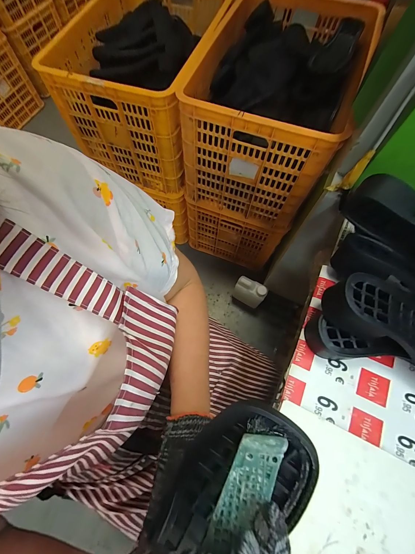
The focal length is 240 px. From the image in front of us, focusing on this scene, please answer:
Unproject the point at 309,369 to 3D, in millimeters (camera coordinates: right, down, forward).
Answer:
(146, 134, 357)

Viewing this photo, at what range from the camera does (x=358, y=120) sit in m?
0.542

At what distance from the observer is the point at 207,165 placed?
2.496 ft

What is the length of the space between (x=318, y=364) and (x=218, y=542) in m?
0.270

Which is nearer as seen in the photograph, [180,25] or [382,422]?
[382,422]

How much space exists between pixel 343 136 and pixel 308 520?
66.4 centimetres

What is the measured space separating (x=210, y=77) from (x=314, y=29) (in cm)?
41.0

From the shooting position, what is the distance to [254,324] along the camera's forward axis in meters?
1.171

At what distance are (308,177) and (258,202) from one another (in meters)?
0.186

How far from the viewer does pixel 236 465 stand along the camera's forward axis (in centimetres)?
16.8

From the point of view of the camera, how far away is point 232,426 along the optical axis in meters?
0.205

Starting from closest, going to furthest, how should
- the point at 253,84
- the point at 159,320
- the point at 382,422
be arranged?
the point at 159,320 → the point at 382,422 → the point at 253,84

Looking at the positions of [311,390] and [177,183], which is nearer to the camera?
[311,390]

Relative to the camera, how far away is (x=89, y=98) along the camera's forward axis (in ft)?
2.256

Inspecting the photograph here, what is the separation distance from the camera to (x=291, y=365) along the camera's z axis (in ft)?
1.179

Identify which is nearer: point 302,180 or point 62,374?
point 62,374

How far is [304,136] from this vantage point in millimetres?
560

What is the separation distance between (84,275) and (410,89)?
1.583ft

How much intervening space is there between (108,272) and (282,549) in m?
0.215

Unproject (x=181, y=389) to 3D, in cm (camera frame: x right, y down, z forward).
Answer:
(-3.4, 13.7, 28.9)

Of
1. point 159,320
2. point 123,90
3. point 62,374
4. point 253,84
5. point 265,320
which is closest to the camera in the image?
point 62,374

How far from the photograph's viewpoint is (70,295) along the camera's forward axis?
0.577 feet

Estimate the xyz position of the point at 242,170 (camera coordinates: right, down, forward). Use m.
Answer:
(0.101, -0.318, 0.729)
